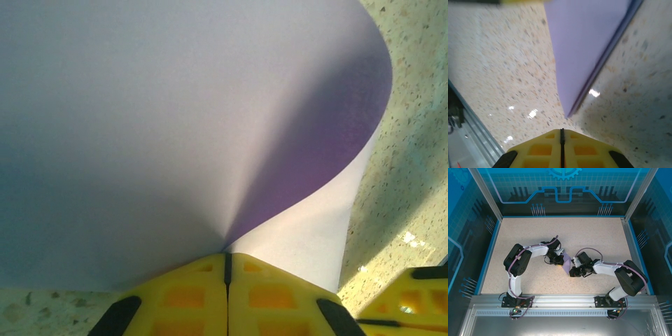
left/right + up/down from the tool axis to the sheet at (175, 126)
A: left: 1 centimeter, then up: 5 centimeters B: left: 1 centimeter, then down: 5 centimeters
A: left: 1 centimeter, then up: 5 centimeters
